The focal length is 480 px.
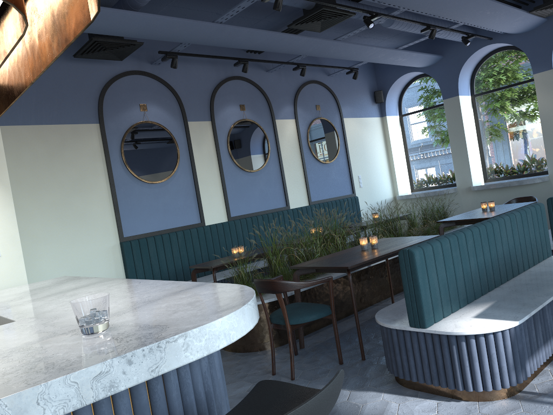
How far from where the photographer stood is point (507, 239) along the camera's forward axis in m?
3.81

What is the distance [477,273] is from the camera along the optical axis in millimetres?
3418

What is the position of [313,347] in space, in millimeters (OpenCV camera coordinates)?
(335, 1268, 4333)

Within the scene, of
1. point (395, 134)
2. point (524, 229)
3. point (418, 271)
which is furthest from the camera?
point (395, 134)

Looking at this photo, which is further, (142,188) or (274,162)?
(274,162)

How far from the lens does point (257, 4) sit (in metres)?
6.23

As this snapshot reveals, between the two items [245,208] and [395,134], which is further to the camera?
[395,134]

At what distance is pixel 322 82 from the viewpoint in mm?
8922

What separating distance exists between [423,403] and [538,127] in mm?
7051

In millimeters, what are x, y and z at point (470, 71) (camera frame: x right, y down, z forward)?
(3627, -2554, 8971)

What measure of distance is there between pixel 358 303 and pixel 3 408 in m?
4.60

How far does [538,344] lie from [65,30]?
10.5 ft

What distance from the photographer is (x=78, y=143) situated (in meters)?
5.88

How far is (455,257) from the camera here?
3.24 metres

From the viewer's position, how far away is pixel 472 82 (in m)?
9.10

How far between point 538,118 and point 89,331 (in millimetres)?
8859

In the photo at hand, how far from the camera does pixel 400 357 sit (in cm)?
316

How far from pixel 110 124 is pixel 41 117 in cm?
84

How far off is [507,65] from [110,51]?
6.82 m

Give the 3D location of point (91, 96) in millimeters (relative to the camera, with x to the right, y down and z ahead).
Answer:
(-2333, -1400, 6041)

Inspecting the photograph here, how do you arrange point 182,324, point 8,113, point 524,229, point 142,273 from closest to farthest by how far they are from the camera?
1. point 182,324
2. point 524,229
3. point 8,113
4. point 142,273

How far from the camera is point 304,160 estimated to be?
843 cm

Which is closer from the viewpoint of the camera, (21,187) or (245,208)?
(21,187)
